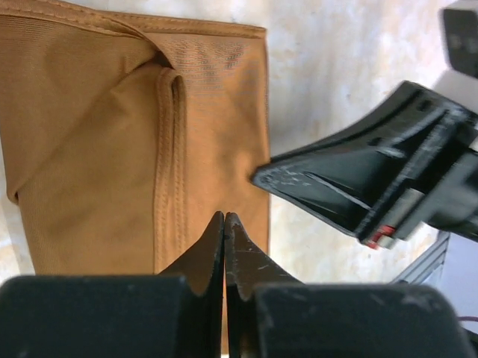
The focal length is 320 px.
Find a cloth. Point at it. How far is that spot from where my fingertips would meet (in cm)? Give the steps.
Where the fingertips would meet: at (225, 221), depth ≈ 14.9 cm
Cloth: at (131, 91), depth ≈ 17.2 cm
Ahead = object depth - fingertip depth = 17.2 - 14.9 = 2.3 cm
Right of the fingertips ≈ -5.1 cm
Down from the fingertips ≈ -6.6 cm
Distance = √(ahead² + right² + down²) = √(2.3² + (-5.1)² + (-6.6)²) = 8.7 cm
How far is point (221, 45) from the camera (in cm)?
19.9
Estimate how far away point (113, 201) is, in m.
0.18
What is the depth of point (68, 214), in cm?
16.5
